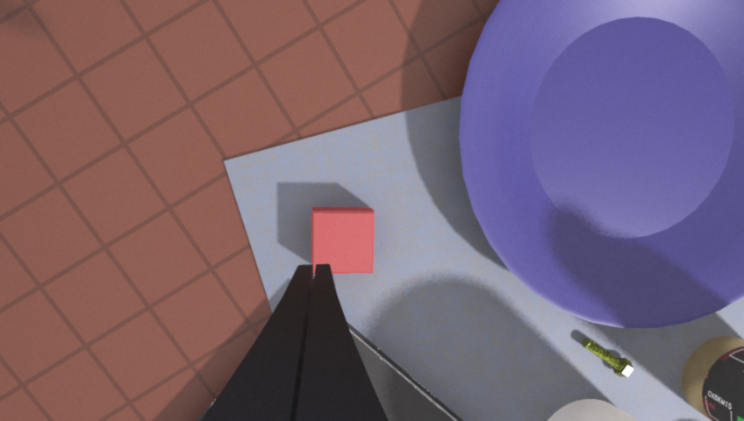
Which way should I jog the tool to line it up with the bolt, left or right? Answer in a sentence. In this image, the bolt sits on the gripper's right.
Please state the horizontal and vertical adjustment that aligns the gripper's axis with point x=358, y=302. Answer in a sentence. The sideways and vertical offset from the gripper's axis to point x=358, y=302 is 1.4 cm right and 7.9 cm down.
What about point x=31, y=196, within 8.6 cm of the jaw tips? no
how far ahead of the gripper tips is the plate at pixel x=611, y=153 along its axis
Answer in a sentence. The forward offset of the plate from the gripper's fingertips along the gripper's pointing direction is 12.4 cm.
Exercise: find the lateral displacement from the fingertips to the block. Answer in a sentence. Compared with the fingertips, the block sits off to the side by 0.7 cm right.
